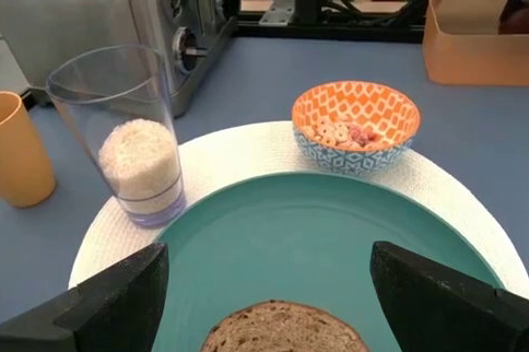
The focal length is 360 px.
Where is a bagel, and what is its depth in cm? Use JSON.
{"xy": [290, 350], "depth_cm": 22.4}
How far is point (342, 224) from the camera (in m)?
0.309
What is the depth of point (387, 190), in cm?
29.4
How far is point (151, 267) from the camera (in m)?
0.090
